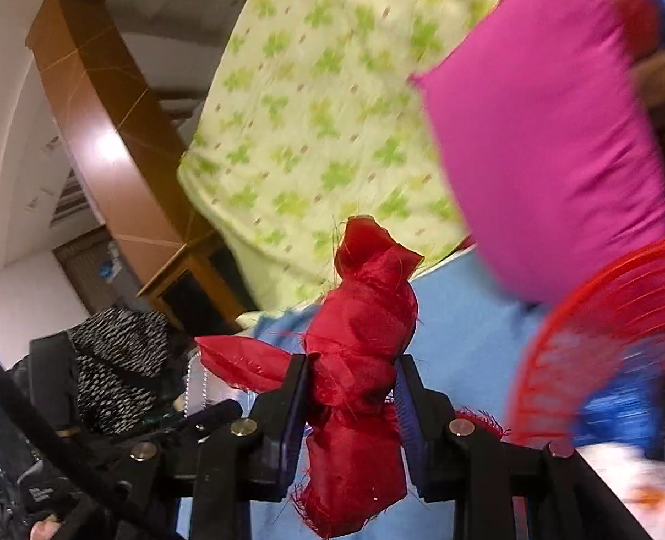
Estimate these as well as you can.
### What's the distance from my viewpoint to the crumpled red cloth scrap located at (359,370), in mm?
114mm.

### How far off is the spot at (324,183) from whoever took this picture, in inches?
43.5in.

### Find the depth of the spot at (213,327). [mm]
1313mm.

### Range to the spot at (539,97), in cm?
21.1cm.

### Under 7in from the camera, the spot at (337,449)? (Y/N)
Y.

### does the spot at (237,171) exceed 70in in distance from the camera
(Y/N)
N.

